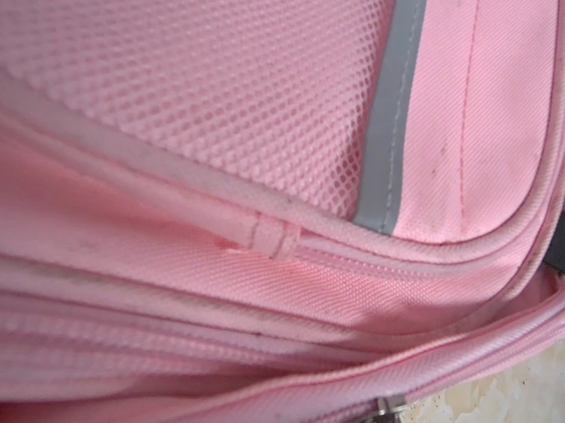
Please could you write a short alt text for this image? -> Close-up of a pink bag with mesh fabric, grey trim and zippers.
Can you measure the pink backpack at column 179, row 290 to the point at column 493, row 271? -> Around 8.1 cm.
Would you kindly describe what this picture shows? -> This is a close-up of a pink fabric bag, with a mesh panel, a grey strip, piped seams and zippers, resting on a pale, mottled surface.
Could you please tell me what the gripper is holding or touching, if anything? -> No gripper is visible
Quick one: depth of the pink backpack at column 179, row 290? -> Roughly 6.8 cm.
